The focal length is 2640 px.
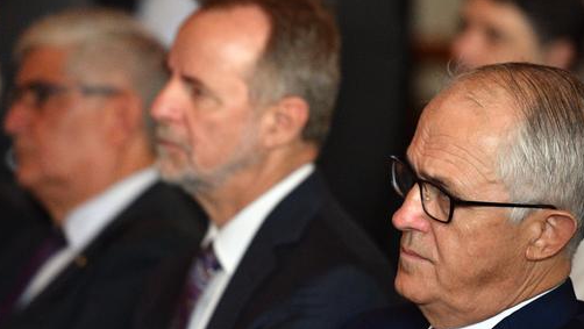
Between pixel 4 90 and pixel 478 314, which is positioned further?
pixel 4 90

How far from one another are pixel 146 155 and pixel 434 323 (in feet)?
8.56

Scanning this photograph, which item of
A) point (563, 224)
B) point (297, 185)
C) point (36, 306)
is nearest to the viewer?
point (563, 224)

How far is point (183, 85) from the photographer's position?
5.26m

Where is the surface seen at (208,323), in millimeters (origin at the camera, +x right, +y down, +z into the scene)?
(-153, 293, 4868)

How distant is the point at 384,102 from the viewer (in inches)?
337

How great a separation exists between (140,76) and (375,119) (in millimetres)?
2265

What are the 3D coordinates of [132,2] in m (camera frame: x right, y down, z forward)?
(-0.57, -0.57, 9.35)

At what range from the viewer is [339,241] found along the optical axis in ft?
15.9

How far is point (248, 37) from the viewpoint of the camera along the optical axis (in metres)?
5.14

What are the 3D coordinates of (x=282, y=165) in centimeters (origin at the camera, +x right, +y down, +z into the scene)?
(-2, 0, 522)

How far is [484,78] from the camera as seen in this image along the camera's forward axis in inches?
148

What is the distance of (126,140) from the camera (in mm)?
6404

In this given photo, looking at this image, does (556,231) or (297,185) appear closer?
(556,231)

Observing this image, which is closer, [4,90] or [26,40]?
[26,40]

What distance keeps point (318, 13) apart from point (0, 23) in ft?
13.9

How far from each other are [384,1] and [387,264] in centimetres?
371

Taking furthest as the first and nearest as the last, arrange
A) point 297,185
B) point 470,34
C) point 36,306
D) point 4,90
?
point 4,90 > point 470,34 > point 36,306 > point 297,185

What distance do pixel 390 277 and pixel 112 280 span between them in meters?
1.18

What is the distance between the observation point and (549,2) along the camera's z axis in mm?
7287

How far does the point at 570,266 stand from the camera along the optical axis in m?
3.84

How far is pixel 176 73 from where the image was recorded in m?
5.28

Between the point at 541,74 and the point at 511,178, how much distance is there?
174mm
